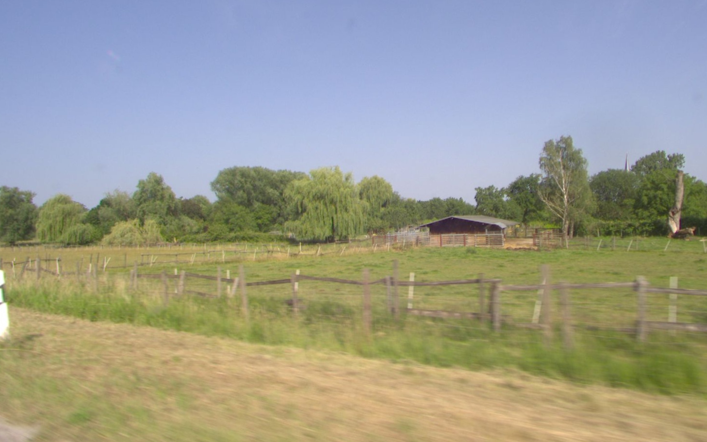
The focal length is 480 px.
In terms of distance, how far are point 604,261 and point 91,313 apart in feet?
124

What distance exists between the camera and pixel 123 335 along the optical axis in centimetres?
834

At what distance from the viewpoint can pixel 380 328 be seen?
1105cm

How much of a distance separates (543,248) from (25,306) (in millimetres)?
48175

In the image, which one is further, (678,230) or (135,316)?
(678,230)

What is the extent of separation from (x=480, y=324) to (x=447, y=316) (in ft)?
2.99

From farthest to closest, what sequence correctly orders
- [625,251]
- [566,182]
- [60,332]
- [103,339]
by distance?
[566,182]
[625,251]
[60,332]
[103,339]

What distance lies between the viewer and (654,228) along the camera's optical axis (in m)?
61.4

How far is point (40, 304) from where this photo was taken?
14060 millimetres

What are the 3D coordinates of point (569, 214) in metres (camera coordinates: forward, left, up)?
(61.31, -28.85, 0.83)

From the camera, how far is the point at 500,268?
35.5m

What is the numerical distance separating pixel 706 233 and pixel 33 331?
71.9 meters

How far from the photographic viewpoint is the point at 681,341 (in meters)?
7.81

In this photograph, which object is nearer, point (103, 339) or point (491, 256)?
point (103, 339)

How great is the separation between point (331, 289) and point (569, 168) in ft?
171

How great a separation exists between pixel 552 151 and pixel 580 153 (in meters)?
3.56

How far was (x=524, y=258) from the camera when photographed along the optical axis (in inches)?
1714

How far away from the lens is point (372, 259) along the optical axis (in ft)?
159

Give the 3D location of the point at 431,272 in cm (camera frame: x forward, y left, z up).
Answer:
(3364, -562, -354)

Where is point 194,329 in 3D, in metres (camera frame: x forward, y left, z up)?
(10.12, 3.26, -2.17)

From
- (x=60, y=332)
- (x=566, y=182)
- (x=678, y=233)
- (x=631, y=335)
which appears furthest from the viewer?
(x=566, y=182)

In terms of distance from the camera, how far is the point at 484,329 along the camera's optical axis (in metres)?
9.93

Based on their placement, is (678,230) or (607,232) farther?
(607,232)
